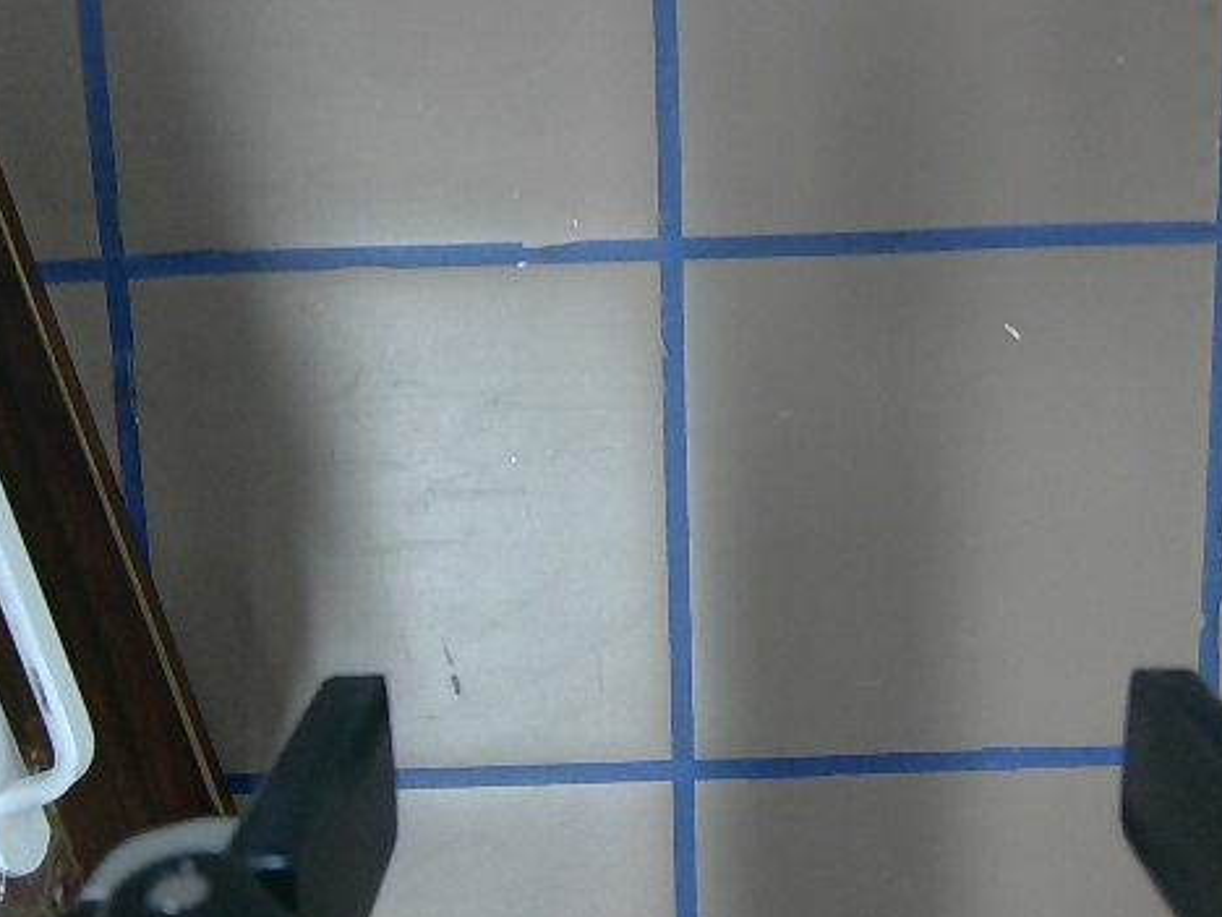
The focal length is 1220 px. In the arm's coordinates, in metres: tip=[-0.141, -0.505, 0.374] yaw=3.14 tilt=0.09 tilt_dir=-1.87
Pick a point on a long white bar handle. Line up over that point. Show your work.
Long white bar handle: at (6, 792)
Going straight down, the gripper lands at: (694, 386)
Error right in the picture ~ -0.217 m
Error up in the picture ~ -0.104 m
Picture right, in the arm's axes = (cos(yaw), sin(yaw)) = (cos(3.14), sin(3.14)) = (-1.000, 0.002)
Picture up, in the arm's axes = (-sin(yaw), cos(yaw)) = (-0.002, -1.000)
Move = error right * picture right + error up * picture up = -0.217 * (-1.000, 0.002) + (-0.104) * (-0.002, -1.000) = (0.217, 0.104) m
Goal = tip + move = (-0.141, -0.505) + (0.217, 0.104) = (0.076, -0.401) m
Length of the move = sqrt(0.217**2 + 0.104**2) = 0.241 m
Lined up before the move (within 0.02 m)? 0.241 >= 0.02, so no
